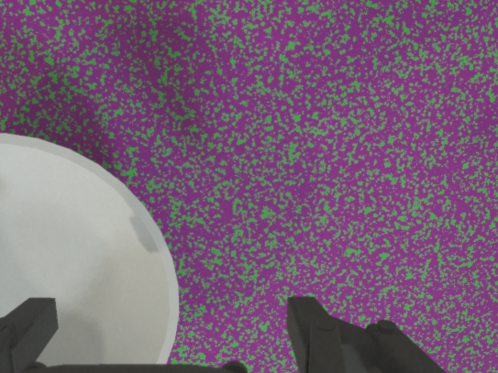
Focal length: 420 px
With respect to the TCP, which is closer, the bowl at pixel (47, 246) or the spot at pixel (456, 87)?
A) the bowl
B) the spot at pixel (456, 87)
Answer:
A
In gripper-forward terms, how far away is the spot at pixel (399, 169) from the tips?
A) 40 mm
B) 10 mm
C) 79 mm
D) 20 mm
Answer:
A
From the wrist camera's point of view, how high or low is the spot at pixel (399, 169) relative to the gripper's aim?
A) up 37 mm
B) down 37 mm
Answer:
A
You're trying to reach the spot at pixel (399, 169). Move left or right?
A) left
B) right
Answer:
B
